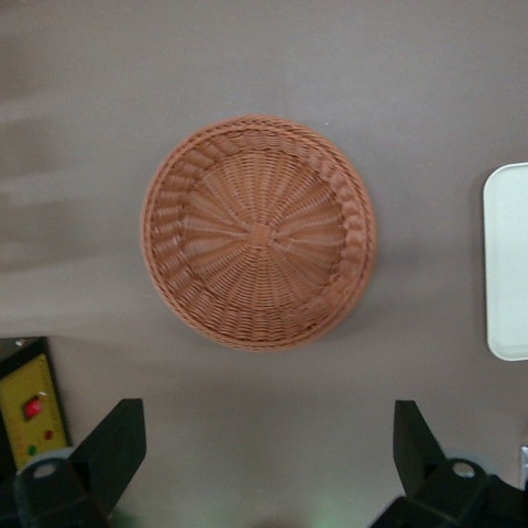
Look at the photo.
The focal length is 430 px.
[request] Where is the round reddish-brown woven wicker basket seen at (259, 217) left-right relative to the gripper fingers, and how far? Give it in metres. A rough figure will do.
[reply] 0.04 m to the left
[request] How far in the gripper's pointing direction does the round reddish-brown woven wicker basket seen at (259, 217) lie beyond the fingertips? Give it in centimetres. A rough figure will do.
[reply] approximately 41 cm
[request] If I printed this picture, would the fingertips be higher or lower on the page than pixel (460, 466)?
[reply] higher
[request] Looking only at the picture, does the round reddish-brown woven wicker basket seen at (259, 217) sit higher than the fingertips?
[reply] yes
